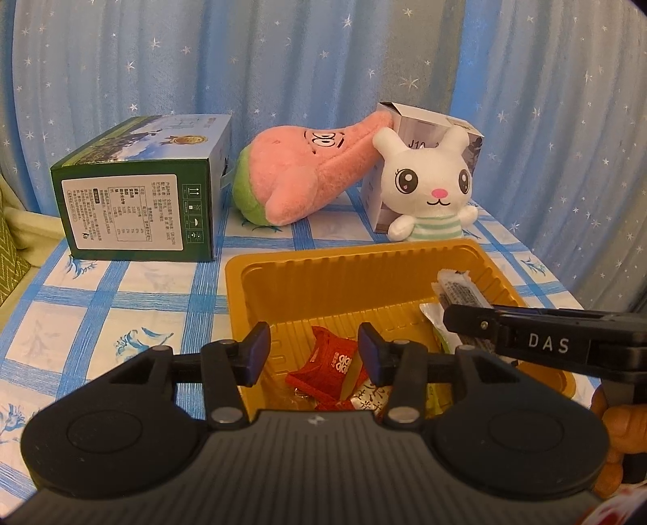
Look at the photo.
Is the white bunny plush @ (428, 190) or is the orange tray @ (283, 259) the farther one from the camera?
The white bunny plush

Depth of the packet @ (458, 288) from the viewer?
About 198 millimeters

What's the camera depth reading for the green box @ (137, 206)?
About 280 millimeters

Estimate, in the real 3D scene, the distance from the grey box @ (420, 120) to the packet @ (458, 288).
About 250 millimeters

